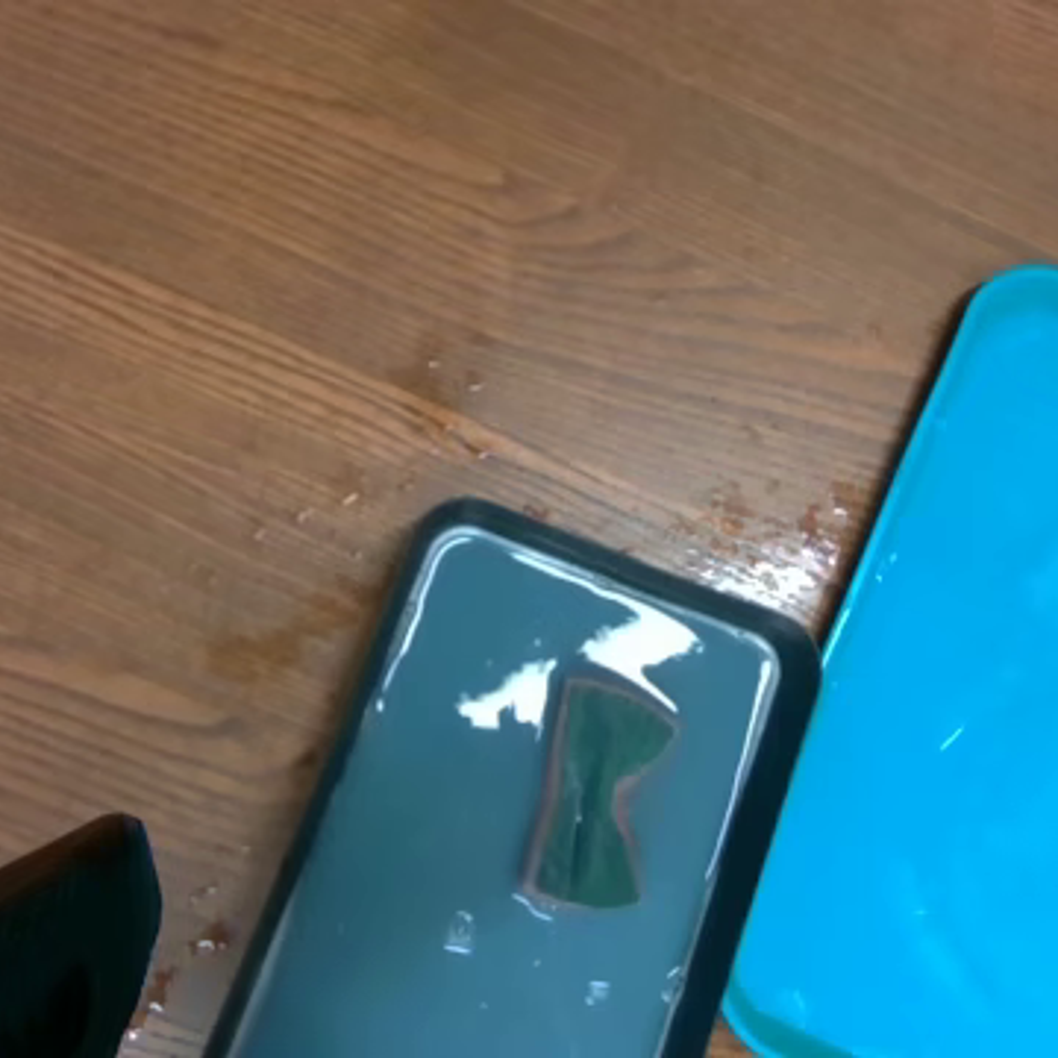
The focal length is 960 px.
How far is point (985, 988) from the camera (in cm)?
44.5
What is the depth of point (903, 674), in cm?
46.0
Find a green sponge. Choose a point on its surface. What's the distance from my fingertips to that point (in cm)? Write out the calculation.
Where the fingertips would meet: pixel (610, 871), depth ≈ 9.5 cm
Green sponge: pixel (612, 724), depth ≈ 42.7 cm
Forward = object depth - fingertip depth = 42.7 - 9.5 = 33.2 cm
Right of the fingertips ≈ -0.2 cm
Down from the fingertips ≈ 5.2 cm
Distance = sqrt(forward^2 + right^2 + down^2) = sqrt(33.2^2 + (-0.2)^2 + 5.2^2) = 33.6 cm
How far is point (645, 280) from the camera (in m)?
0.469
